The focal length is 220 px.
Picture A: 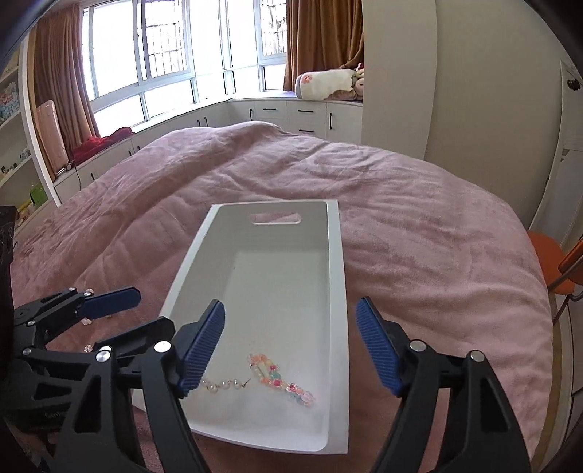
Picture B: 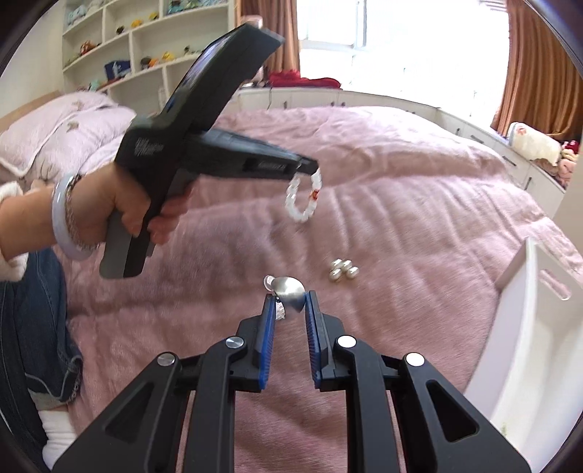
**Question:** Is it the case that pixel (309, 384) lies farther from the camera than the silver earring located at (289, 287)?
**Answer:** yep

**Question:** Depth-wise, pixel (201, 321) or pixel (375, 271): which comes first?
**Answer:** pixel (201, 321)

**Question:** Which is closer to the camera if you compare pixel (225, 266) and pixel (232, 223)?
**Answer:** pixel (225, 266)

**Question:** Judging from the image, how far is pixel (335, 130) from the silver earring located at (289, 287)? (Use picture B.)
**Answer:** approximately 27.2 in

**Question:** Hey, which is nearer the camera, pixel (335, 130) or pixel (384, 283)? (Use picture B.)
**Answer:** pixel (384, 283)

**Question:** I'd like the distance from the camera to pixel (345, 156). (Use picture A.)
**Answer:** approximately 25.0 in

